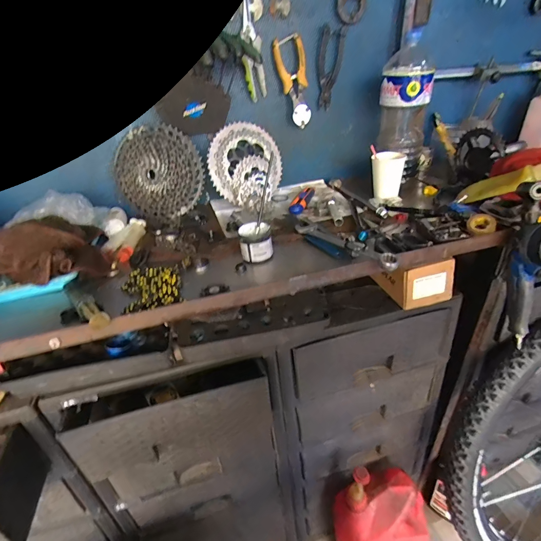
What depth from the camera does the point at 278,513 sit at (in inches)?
32.85

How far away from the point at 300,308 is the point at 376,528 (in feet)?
1.877

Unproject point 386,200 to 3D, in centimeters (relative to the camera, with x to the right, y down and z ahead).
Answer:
(25.2, -15.2, 72.5)

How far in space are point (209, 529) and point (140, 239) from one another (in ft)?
2.281

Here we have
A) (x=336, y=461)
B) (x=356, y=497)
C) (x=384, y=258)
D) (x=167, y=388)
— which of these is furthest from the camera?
(x=336, y=461)

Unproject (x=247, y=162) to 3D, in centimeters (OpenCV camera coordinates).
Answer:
(-5.0, -23.5, 72.6)

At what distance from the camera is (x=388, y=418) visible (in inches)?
30.40

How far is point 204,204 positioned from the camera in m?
0.794

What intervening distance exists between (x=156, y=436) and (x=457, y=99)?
0.980 m

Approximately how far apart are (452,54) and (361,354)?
0.714 metres

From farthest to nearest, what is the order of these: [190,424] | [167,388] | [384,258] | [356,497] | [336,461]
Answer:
1. [336,461]
2. [356,497]
3. [167,388]
4. [190,424]
5. [384,258]

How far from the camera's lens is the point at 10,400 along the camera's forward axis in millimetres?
483

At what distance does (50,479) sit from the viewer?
0.563 meters

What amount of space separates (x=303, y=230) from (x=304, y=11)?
0.432m

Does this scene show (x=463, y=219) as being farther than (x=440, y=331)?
No

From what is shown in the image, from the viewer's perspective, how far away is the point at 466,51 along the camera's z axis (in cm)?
75.0

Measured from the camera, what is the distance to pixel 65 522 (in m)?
0.628

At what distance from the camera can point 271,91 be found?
27.90 inches

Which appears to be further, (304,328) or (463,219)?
(463,219)

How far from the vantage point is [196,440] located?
582 mm

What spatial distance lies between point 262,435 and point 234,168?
21.72 inches

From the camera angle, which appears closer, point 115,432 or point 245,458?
point 115,432

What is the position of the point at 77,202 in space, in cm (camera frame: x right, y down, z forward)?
(-37.5, -13.2, 64.9)
